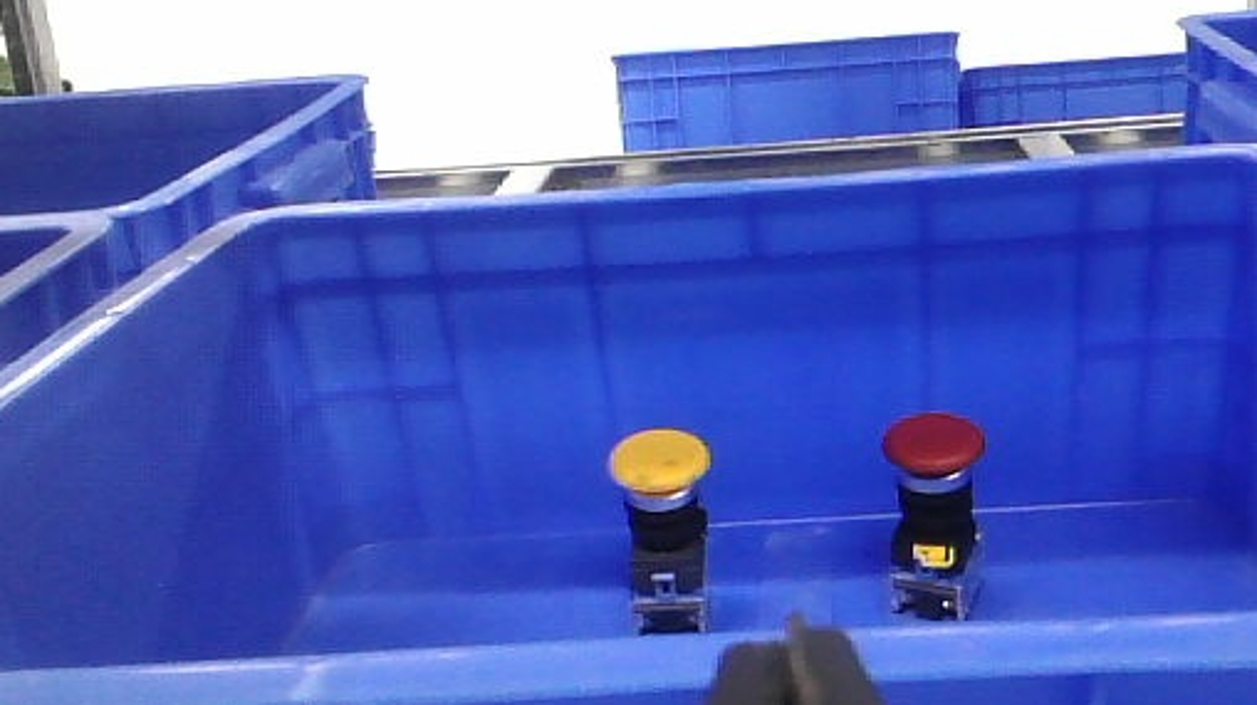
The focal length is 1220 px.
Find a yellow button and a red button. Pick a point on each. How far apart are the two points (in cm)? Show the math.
Yellow button: pixel (661, 463), depth ≈ 46.5 cm
Red button: pixel (934, 444), depth ≈ 46.4 cm
Gap across the image ≈ 10.4 cm
Depth gap = 46.5 - 46.4 = 0.1 cm
Total distance = sqrt(gap across the image^2 + depth gap^2) = sqrt(10.4^2 + 0.1^2) = 10.4 cm
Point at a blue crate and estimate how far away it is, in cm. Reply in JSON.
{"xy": [355, 683], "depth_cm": 21.5}
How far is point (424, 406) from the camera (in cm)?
53.6
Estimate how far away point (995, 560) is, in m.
0.522
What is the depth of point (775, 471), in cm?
54.8
